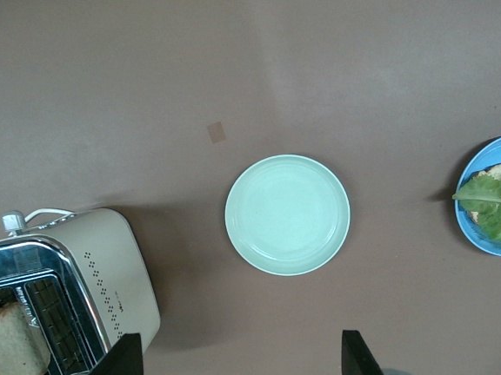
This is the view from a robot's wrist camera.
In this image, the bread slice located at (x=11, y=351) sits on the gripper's left.
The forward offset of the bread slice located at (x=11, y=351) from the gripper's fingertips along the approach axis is 9.1 in.
